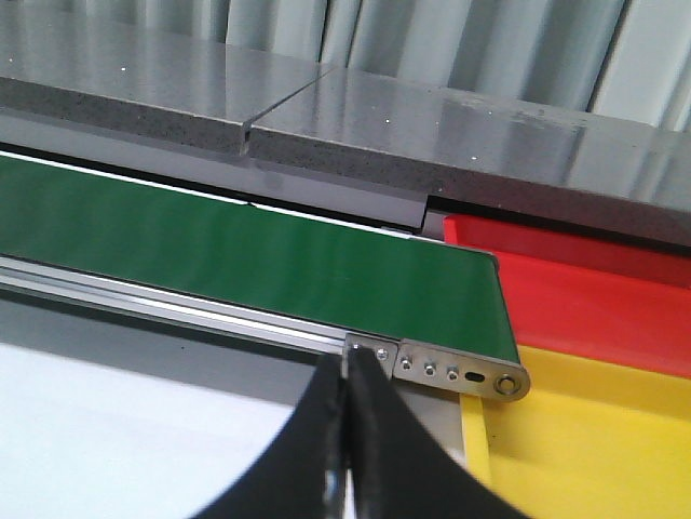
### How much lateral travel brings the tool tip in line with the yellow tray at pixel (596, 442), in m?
right 0.171 m

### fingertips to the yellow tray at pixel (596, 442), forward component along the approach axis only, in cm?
20.2 cm

